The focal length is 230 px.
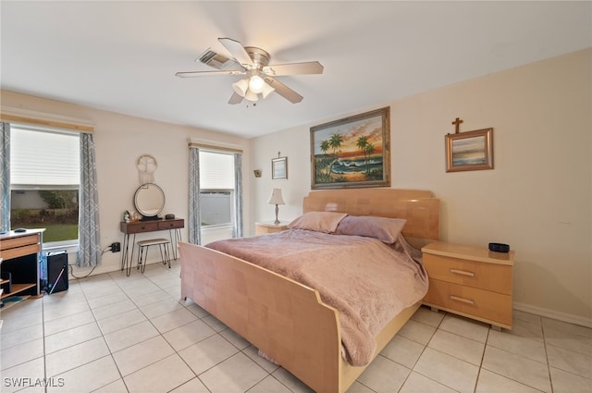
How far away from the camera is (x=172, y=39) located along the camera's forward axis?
1869 mm

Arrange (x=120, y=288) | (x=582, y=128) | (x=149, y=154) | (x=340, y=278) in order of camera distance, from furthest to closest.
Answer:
1. (x=149, y=154)
2. (x=120, y=288)
3. (x=582, y=128)
4. (x=340, y=278)

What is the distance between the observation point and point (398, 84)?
270 centimetres

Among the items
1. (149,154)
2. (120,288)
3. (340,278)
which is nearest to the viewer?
(340,278)

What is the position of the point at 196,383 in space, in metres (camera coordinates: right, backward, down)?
(-0.64, -1.47, 1.20)

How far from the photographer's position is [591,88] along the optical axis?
201 centimetres

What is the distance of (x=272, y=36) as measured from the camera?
1838 mm

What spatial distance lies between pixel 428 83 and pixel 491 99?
2.14ft

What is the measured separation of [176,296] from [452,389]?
2713 millimetres

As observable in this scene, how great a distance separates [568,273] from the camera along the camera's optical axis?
2111mm

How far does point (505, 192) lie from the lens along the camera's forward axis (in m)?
2.39

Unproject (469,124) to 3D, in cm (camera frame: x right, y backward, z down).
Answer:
(196, -259, -82)

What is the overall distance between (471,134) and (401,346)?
7.57 feet

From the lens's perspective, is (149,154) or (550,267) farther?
(149,154)

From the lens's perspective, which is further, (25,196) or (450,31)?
(25,196)

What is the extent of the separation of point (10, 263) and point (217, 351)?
292cm

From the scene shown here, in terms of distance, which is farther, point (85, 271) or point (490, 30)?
point (85, 271)

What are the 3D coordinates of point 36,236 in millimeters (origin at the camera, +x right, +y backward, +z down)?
(-3002, -2654, 460)

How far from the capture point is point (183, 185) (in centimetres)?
435

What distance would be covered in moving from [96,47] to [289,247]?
2.45 metres

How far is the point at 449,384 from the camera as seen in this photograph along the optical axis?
145 centimetres

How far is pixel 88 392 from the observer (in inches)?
54.8

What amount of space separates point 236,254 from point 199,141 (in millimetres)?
3047
